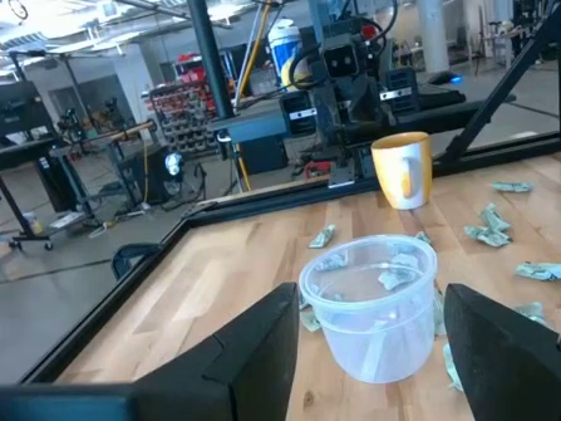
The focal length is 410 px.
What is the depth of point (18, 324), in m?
2.031
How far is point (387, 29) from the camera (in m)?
0.510
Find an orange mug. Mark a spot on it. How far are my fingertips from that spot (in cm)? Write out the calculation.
Where the fingertips would meet: at (373, 301), depth ≈ 11.0 cm
Orange mug: at (404, 169), depth ≈ 47.4 cm
Forward = object depth − fingertip depth = 47.4 − 11.0 = 36.4 cm
Right of the fingertips ≈ 7.0 cm
Down from the fingertips ≈ -9.0 cm
Total distance = √(forward² + right² + down²) = √(36.4² + 7.0² + (-9.0)²) = 38.1 cm
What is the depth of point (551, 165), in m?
0.486
